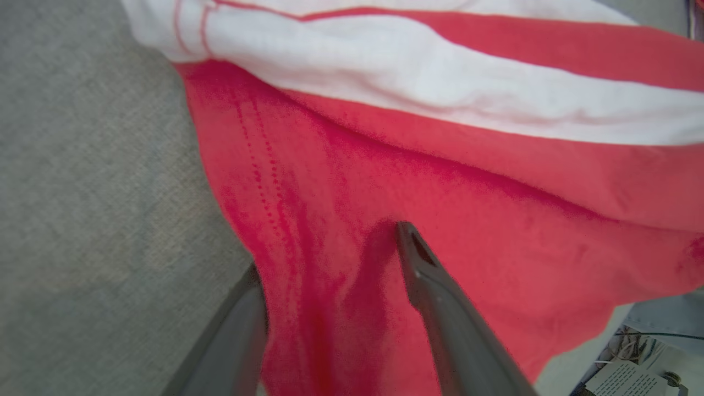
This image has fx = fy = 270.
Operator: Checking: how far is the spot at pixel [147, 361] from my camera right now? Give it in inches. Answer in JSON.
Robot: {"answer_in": 3.7}
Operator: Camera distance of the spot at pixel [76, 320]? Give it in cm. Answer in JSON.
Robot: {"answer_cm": 8.4}
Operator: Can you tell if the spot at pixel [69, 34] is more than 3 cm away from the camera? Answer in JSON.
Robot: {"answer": true}
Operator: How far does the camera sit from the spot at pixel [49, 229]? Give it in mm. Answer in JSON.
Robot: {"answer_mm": 79}
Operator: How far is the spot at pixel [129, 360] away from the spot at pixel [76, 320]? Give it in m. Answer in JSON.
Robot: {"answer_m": 0.022}
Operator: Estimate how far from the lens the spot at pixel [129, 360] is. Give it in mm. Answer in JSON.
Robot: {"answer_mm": 91}
